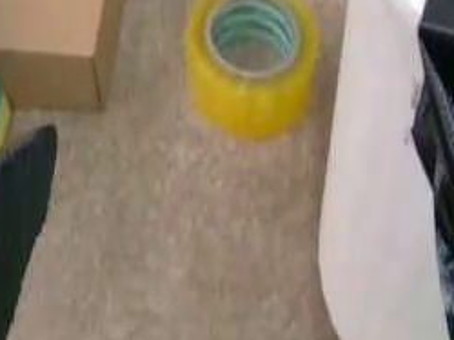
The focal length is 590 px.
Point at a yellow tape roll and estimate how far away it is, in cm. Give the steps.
Position in the image: (255, 100)
Edges: (187, 58), (316, 58)
Size in the image = 316 - 187 = 129 px
True size ≈ 11.6 cm
Depth = focal length · true size / size in the image = 590 · 11.6 / 129 = 53.1 cm
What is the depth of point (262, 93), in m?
0.514
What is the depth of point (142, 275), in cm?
47.1
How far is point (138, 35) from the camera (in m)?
0.592
